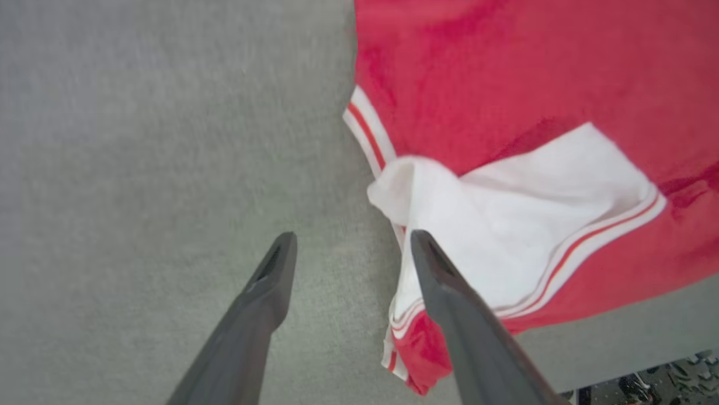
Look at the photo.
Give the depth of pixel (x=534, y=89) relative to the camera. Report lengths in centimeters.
15.9 centimeters
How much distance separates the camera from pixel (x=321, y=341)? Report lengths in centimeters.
18.9 centimeters
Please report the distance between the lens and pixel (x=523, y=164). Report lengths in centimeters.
16.2 centimeters
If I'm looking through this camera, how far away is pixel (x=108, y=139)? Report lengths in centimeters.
14.2 centimeters
